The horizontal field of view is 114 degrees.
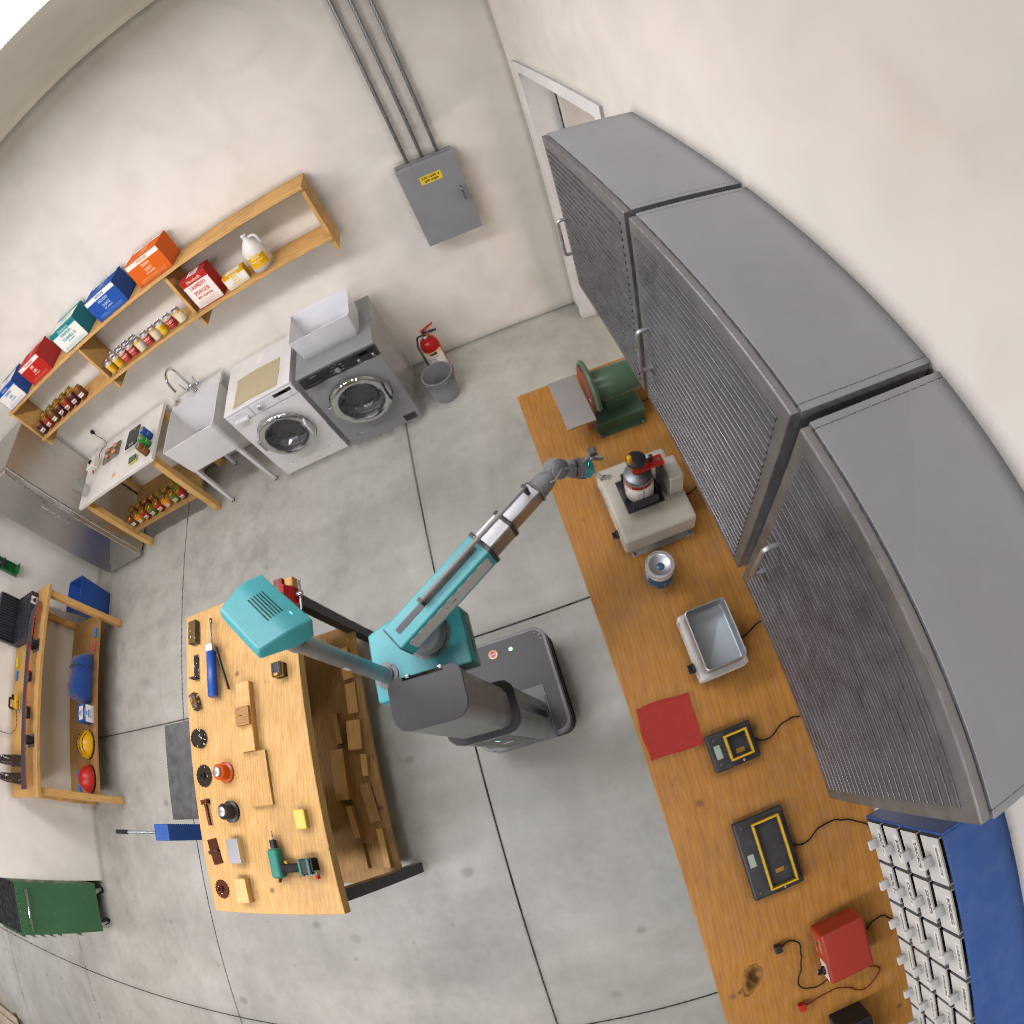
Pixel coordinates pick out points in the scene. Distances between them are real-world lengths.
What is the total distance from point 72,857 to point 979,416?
5.824m

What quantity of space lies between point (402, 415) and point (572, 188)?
8.717ft

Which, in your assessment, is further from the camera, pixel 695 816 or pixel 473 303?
pixel 473 303

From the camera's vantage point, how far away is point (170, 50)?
59.57 inches

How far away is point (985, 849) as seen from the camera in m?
0.563

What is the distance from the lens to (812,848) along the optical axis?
4.202 ft

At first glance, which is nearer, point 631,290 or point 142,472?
point 631,290

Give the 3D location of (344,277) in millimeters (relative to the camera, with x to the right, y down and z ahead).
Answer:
(-1187, -1662, 3244)

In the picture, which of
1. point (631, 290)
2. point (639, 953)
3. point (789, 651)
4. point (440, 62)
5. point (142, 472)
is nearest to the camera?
point (789, 651)

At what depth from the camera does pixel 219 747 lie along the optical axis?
2035 millimetres

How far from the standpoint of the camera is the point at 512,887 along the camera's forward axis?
2.214m

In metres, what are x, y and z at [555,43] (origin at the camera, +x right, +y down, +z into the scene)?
(0.177, -1.909, 1.467)

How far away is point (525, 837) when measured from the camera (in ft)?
7.654

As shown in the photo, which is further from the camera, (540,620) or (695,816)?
(540,620)

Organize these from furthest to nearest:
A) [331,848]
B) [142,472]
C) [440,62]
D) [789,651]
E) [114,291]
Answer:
[142,472]
[114,291]
[440,62]
[331,848]
[789,651]

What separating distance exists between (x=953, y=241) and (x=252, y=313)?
3.893 meters

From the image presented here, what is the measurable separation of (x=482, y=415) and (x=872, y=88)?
3311 millimetres

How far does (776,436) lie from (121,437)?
483.2cm

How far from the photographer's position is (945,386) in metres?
0.612

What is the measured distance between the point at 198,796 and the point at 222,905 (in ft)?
1.869

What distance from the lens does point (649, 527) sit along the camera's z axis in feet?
6.154

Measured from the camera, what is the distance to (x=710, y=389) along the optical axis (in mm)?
973

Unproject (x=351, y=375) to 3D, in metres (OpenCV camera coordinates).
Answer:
(-1.090, -0.927, 3.283)
